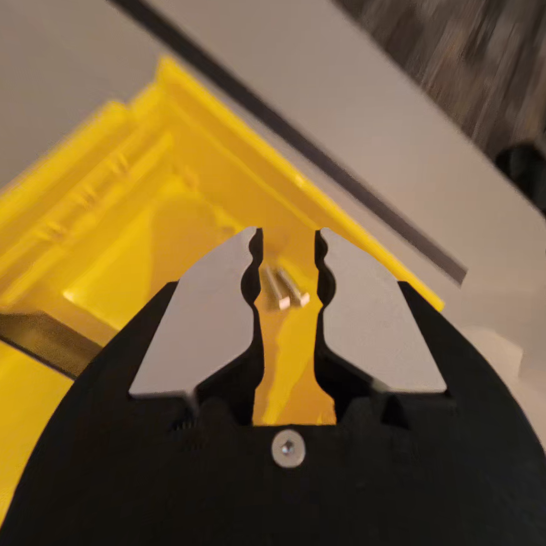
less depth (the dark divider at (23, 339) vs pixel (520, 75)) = The dark divider at (23, 339).
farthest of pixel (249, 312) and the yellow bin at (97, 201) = The yellow bin at (97, 201).
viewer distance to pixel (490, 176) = 14.1 inches.
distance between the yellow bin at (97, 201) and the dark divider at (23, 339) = 3.0 inches.
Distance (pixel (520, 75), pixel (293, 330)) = 91.6 inches.
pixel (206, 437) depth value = 2.2 inches.
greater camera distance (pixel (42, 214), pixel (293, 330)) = Pixel (293, 330).
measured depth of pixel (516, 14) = 62.1 inches.
